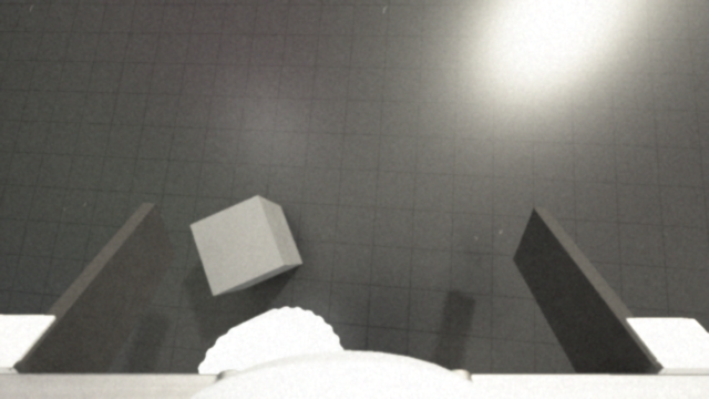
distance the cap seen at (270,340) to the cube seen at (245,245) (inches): 1.2
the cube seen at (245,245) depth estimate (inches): 4.4
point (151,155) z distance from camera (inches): 5.9
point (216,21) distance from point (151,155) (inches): 2.8
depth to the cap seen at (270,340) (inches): 4.1
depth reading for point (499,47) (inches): 5.7
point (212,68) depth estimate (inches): 6.1
